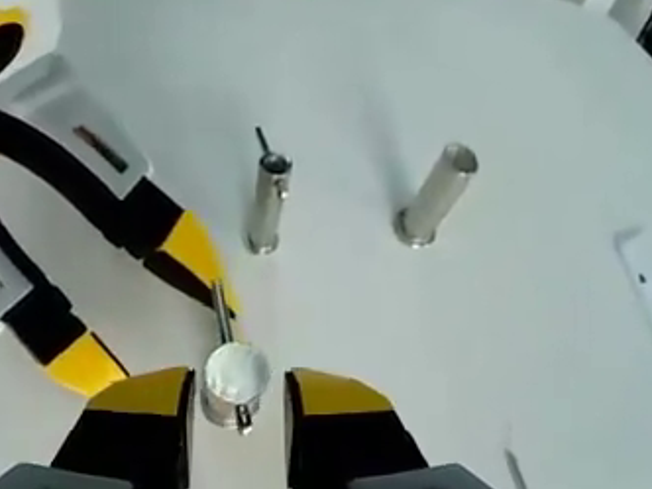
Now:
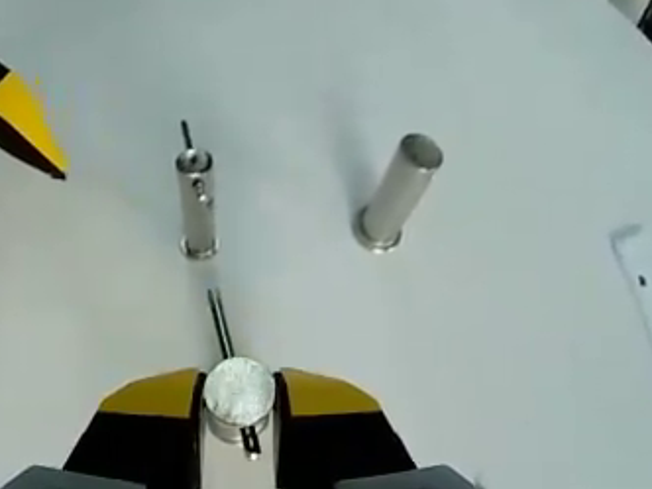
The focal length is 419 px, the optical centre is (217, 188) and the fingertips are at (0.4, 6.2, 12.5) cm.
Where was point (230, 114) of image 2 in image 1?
[266, 113]
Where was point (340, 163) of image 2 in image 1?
[378, 166]
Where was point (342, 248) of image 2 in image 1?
[385, 244]
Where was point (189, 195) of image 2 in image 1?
[266, 192]
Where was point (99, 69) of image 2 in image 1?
[143, 75]
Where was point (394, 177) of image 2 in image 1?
[436, 180]
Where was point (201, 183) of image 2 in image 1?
[282, 183]
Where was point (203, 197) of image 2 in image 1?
[283, 195]
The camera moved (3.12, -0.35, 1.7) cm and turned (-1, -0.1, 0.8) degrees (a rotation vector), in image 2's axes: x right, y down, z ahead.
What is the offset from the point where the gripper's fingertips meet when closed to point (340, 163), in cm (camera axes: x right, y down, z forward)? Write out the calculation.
Match in image 1: (378, 166)
Lens distortion: too large to triangulate
Estimated depth ≈ 23.1 cm
Right of the camera ≈ 7.0 cm
Down from the camera ≈ -1.4 cm
From the fingertips = (right, down, depth) − fingertips = (7.0, -1.4, 23.1) − (0.4, 6.2, 12.5) = (6.6, -7.6, 10.6) cm
Between the fingers? no
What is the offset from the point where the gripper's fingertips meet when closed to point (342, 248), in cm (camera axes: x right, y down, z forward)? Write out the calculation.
Match in image 1: (385, 244)
Lens distortion: too large to triangulate
Estimated depth ≈ 19.8 cm
Right of the camera ≈ 6.2 cm
Down from the camera ≈ 3.0 cm
From the fingertips = (right, down, depth) − fingertips = (6.2, 3.0, 19.8) − (0.4, 6.2, 12.5) = (5.8, -3.2, 7.3) cm
Between the fingers? no
